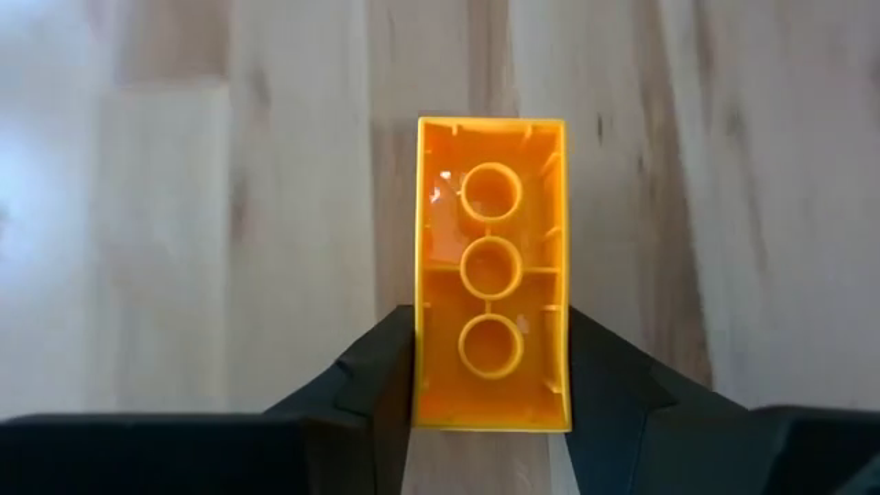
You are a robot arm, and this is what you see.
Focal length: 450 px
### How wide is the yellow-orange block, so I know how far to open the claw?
3.0 cm

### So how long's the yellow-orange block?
6.2 cm

